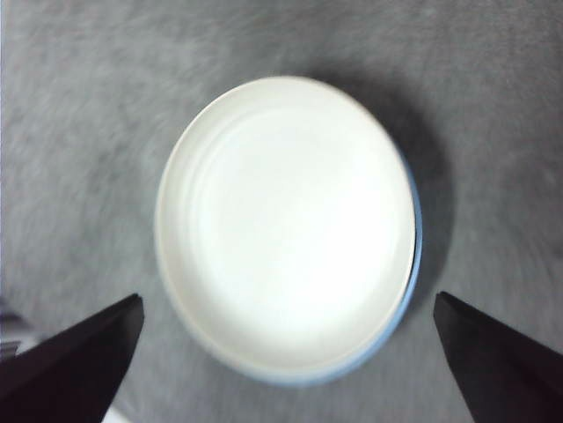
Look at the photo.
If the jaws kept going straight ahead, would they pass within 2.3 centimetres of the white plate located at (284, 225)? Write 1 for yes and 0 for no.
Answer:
0
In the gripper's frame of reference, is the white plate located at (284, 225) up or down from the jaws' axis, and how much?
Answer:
down: 4 centimetres
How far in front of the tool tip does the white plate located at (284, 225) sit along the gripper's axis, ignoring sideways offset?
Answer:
16 centimetres
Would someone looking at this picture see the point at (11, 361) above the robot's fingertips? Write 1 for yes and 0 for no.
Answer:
0
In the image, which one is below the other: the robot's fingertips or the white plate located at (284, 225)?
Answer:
the robot's fingertips
